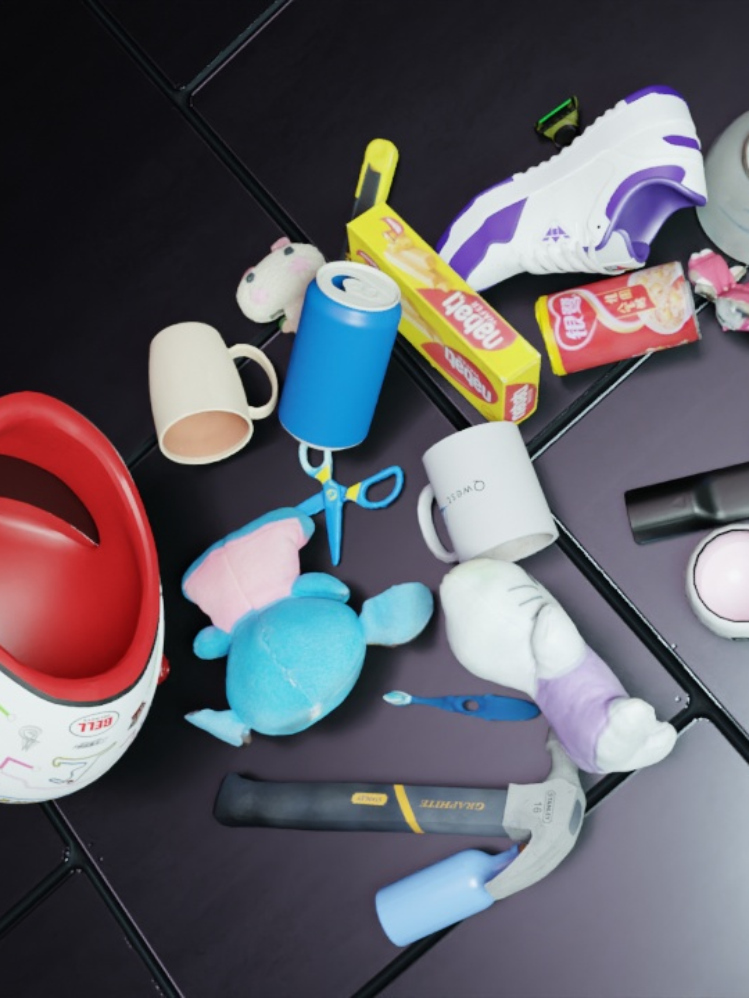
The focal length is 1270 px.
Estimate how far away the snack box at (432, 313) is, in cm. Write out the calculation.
Edge pixels: (349, 223), (535, 409)
True span ≈ 22.0 cm
Span in pixels = √((535 − 349)² + (409 − 223)²) = 263 px
Depth = focal length × true span ÷ span in pixels = 1270 × 22.0 ÷ 263 = 106.2 cm
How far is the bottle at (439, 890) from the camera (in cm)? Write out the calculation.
Edge pixels: (377, 916), (519, 850)
True span ≈ 12.3 cm
Span in pixels = √((519 − 377)² + (916 − 850)²) = 157 px
Depth = focal length × true span ÷ span in pixels = 1270 × 12.3 ÷ 157 = 99.5 cm
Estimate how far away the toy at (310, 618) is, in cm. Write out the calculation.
Edge pixels: (184, 596), (432, 596)
True span ≈ 20.6 cm
Span in pixels = 432 − 184 = 248 px
Depth = focal length × true span ÷ span in pixels = 1270 × 20.6 ÷ 248 = 105.5 cm
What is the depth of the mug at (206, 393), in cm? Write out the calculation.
Edge pixels: (202, 322), (202, 465)
True span ≈ 12.6 cm
Span in pixels = 465 − 322 = 143 px
Depth = focal length × true span ÷ span in pixels = 1270 × 12.6 ÷ 143 = 111.9 cm
